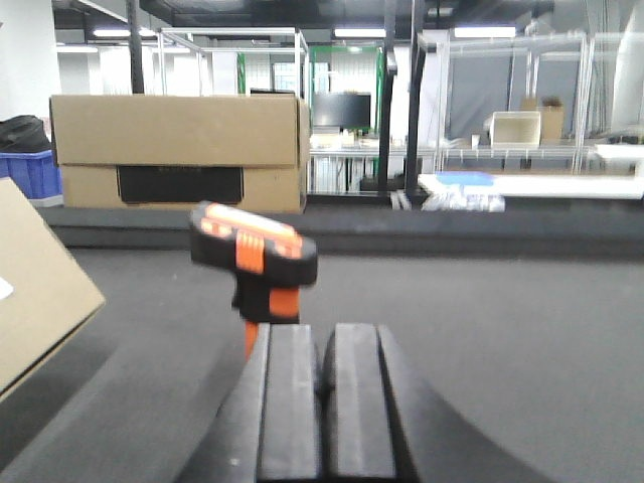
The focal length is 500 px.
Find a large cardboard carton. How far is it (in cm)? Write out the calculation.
Location: (146, 151)
Opposite edges: (180, 97), (180, 207)
Size in the image = 207 − 97 = 110 px
Real size ≈ 21.6 cm
Depth = focal length × real size / size in the image = 500 × 21.6 / 110 = 98.2 cm
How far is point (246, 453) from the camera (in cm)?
7.6
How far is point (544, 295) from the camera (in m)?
0.741
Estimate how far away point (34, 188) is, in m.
1.691
